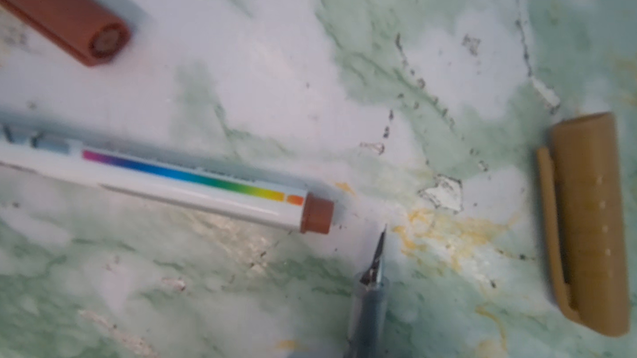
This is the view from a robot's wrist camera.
Query: Shove the brown cap located at (x=49, y=11) away from the tan cap located at (x=586, y=223): does it go left or right in this picture?
A. right
B. left
Result: B.
Query: From the viewpoint of someone looking back toward the camera, is the tan cap located at (x=586, y=223) left of the brown cap located at (x=49, y=11)?
A. no
B. yes
Result: B.
